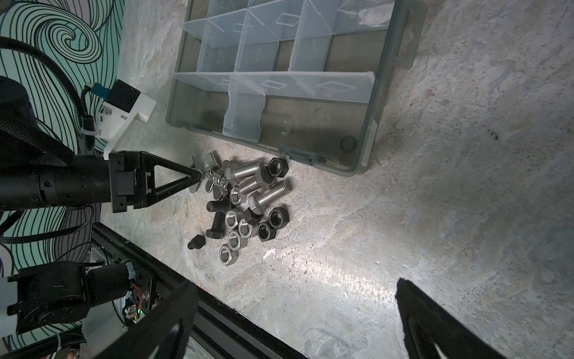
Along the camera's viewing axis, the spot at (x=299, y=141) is 9 inches out.
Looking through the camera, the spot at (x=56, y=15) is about 21 inches away.
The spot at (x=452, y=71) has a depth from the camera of 6 inches.
